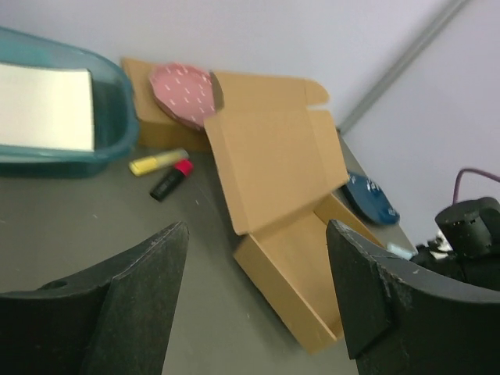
* **side offset the yellow highlighter at column 148, row 164 (inches; use signs: + is left):** +7.3
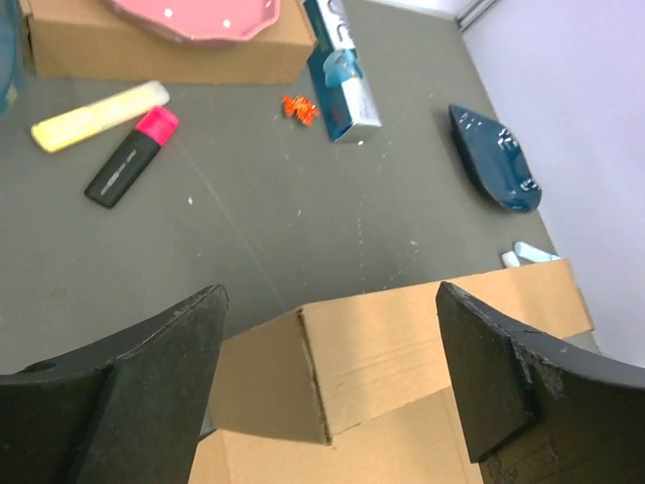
* **side offset the box at column 77, row 39 (inches; count left as positive):** +7.9
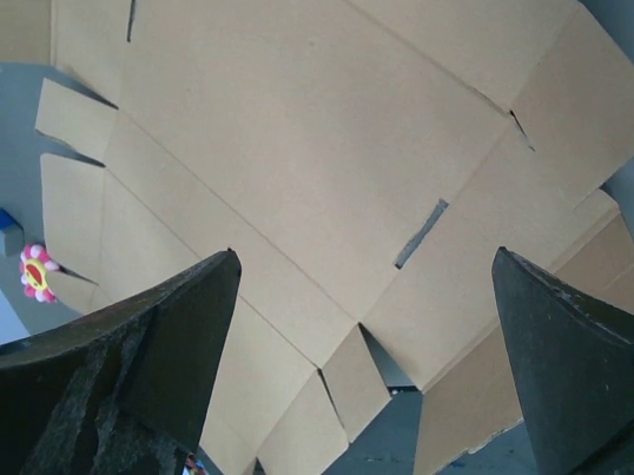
* **side offset the cardboard at column 72, row 118 (inches; use signs: + is left):** +9.8
